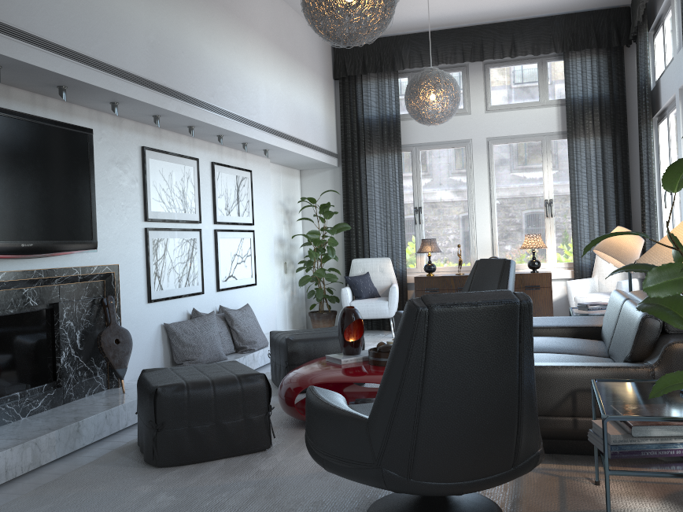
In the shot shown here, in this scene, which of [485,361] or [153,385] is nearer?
[485,361]

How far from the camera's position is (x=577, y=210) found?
285 inches

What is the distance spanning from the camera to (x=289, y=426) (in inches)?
150

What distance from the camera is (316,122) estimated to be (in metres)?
7.34

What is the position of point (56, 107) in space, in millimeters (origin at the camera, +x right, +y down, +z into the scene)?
(-1638, -855, 4009)

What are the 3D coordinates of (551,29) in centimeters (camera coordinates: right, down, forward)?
(220, -237, 721)

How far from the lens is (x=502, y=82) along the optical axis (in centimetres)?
755

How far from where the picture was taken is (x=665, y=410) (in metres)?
2.19

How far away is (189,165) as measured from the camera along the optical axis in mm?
5440

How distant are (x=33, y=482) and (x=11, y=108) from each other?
6.23ft

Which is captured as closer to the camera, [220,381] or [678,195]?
[220,381]

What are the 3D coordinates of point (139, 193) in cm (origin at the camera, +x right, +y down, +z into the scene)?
(-139, -43, 480)

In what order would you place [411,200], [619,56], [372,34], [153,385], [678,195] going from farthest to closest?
[411,200], [619,56], [678,195], [372,34], [153,385]

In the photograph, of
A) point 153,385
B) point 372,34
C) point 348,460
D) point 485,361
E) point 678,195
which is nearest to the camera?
point 485,361

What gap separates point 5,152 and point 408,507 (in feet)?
8.42

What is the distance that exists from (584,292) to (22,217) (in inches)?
206

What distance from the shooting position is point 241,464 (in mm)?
3190

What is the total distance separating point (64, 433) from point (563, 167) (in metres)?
5.73

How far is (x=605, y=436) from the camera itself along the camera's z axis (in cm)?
214

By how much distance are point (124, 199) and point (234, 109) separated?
1.25 meters

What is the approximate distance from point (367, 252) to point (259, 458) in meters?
4.77

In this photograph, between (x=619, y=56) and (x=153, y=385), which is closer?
(x=153, y=385)

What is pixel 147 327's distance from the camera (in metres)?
4.84
